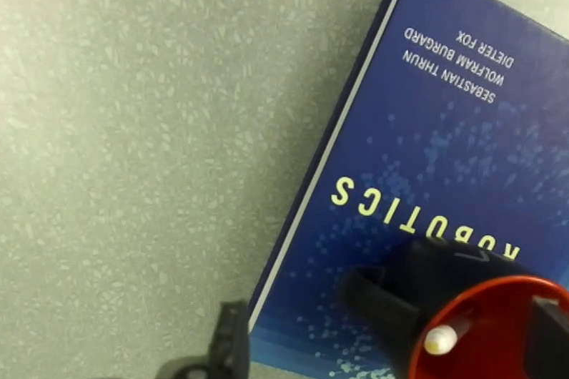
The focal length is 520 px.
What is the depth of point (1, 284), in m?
0.311
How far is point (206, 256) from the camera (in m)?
0.326
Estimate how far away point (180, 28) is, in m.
0.281
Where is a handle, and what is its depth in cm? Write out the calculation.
Location: (379, 304)
Opposite edges: (350, 270), (408, 337)
Size in the image = sqrt((408 - 350)^2 + (337 - 270)^2) = 89 px
Real size ≈ 4.2 cm
Distance = focal length * real size / size in the image = 520 * 4.2 / 89 = 24.5 cm
